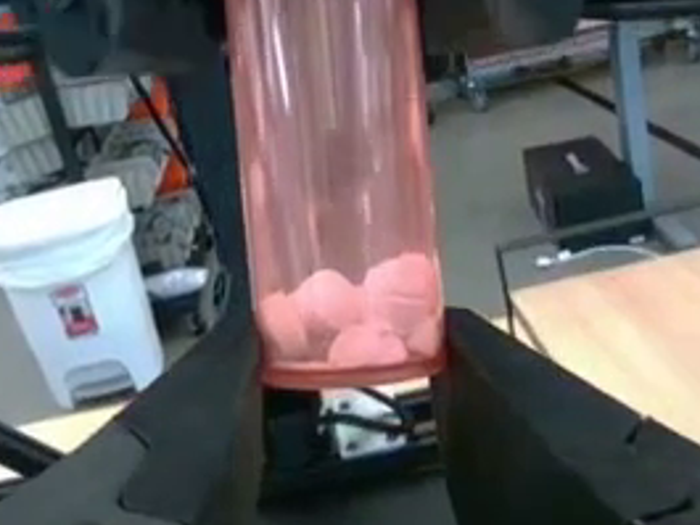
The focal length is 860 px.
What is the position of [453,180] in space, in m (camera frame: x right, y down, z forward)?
(0.418, -0.347, 3.606)

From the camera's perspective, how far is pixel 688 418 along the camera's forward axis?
0.411 metres

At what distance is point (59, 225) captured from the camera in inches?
89.36

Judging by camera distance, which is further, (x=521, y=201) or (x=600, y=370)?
(x=521, y=201)

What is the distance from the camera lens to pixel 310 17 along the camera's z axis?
10.1 centimetres

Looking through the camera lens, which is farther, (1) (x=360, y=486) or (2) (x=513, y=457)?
(1) (x=360, y=486)

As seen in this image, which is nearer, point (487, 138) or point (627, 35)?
point (627, 35)

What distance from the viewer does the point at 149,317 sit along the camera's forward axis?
2.507 meters

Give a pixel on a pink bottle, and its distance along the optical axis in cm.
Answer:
(326, 114), 10.3 cm

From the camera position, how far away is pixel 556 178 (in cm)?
292.5

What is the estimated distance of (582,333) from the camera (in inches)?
19.35

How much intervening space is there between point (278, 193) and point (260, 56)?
0.017 m

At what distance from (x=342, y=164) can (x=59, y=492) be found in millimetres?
55

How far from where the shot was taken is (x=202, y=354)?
0.089 m

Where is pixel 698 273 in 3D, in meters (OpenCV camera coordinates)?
(0.203, 0.005, 0.526)

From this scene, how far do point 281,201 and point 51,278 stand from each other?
2.345 metres

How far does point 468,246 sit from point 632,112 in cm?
68.4

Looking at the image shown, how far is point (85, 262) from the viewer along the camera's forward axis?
7.527 ft
